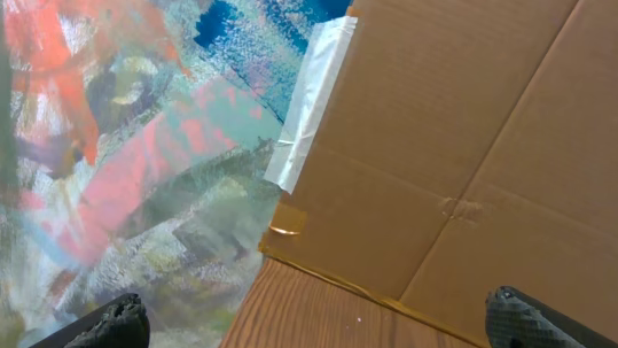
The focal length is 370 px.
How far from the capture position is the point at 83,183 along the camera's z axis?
1.762 ft

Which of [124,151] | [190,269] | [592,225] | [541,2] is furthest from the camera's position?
[190,269]

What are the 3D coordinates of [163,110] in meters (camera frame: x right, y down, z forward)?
(-0.188, -0.081, 0.482)

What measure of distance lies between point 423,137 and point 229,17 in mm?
263

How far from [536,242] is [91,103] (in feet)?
1.958

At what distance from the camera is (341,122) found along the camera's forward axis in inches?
17.37

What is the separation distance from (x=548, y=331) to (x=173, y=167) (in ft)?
1.628

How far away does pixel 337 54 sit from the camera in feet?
1.374

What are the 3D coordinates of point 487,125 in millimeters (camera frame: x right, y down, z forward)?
(200, -54, 415)

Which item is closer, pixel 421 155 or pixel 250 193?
pixel 421 155

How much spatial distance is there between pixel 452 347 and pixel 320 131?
13.18 inches

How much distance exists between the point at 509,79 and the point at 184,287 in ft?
1.718

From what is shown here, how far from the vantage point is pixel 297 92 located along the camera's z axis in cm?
44.8

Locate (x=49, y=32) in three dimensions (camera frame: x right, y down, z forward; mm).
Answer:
(-326, -177, 468)

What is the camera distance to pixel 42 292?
2.041 feet

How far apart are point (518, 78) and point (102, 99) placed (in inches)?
19.81

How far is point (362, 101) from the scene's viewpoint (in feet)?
1.408

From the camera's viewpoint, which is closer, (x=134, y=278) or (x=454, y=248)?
(x=454, y=248)

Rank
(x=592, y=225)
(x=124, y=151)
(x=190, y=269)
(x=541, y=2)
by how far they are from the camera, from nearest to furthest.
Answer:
(x=541, y=2)
(x=592, y=225)
(x=124, y=151)
(x=190, y=269)

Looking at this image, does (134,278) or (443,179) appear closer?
(443,179)

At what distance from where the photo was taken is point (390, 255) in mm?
489

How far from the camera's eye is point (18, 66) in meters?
0.489

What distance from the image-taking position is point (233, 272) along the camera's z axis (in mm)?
549
